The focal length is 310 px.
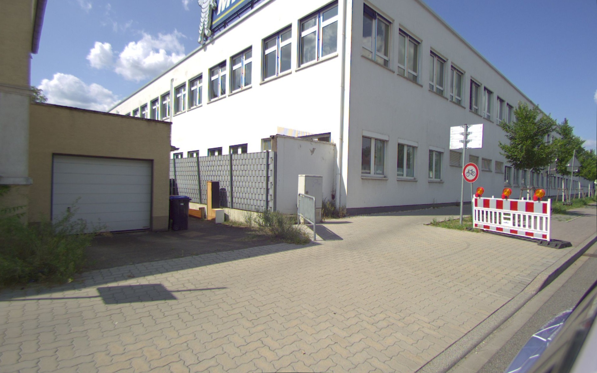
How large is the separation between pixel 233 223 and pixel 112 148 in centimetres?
456

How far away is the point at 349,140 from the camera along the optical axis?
1170cm

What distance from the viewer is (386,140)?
13.7 meters

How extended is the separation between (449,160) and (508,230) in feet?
33.6

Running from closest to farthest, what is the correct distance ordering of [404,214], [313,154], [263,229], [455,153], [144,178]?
[263,229] → [144,178] → [313,154] → [404,214] → [455,153]

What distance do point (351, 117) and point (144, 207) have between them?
782 centimetres

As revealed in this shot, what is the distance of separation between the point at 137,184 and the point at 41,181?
2.30 m

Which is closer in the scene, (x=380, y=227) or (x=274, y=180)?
(x=380, y=227)

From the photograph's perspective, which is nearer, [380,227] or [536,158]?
[380,227]

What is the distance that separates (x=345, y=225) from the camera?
9.16 meters

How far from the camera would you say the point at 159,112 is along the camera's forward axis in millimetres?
27283

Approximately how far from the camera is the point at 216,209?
11.8 metres

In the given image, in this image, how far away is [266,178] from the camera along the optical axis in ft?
34.1

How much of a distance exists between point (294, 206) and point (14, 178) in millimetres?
7343

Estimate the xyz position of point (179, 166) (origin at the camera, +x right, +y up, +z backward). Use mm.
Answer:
(-5590, 789, -15067)

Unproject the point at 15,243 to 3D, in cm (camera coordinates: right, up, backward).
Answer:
(-379, -79, -419)

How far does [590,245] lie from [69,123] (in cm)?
1356

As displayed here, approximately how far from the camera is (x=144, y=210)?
376 inches

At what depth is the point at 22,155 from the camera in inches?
243

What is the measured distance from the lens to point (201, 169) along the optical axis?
13589 millimetres

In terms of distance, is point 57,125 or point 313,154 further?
point 313,154

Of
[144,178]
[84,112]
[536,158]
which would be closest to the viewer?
[84,112]

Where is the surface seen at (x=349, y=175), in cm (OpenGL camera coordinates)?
(209, 28, -1175)
